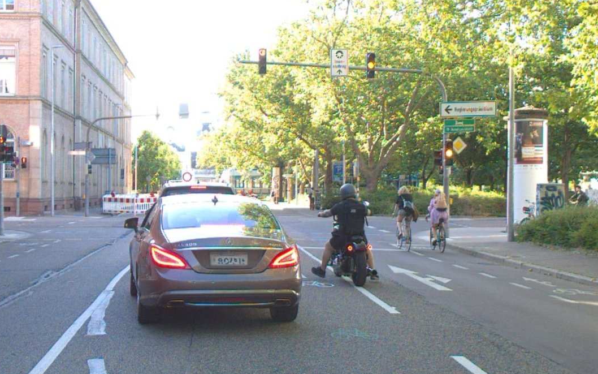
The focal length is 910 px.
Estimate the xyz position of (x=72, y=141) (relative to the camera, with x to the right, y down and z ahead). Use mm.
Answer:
(-14755, -2819, 58644)

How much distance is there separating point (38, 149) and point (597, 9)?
109 ft

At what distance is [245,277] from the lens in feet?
31.5

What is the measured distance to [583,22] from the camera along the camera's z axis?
2108 cm

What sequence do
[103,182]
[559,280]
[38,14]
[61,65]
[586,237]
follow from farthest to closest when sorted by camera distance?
[103,182], [61,65], [38,14], [586,237], [559,280]

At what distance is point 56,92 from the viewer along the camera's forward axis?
2075 inches

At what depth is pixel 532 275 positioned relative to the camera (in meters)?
17.8

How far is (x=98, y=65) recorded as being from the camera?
7001cm

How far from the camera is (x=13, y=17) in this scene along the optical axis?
47043mm

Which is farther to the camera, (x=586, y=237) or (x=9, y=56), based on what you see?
(x=9, y=56)

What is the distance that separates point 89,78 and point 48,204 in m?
17.4

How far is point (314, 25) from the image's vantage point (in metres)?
54.6

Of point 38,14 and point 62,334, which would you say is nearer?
point 62,334

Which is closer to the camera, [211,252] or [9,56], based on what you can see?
[211,252]

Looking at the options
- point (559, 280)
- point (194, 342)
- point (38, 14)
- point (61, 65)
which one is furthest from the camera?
point (61, 65)

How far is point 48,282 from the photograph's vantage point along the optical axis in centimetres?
1511

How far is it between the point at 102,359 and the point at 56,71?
47035 millimetres

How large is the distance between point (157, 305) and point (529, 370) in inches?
159

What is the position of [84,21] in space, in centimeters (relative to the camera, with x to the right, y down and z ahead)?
(-1478, -1086, 6197)

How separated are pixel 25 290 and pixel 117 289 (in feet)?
5.01

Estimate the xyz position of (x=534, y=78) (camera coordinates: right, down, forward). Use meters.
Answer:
(15.16, -6.65, 60.30)

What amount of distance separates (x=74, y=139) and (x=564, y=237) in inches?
1643

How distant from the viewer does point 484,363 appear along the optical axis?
8.43 meters
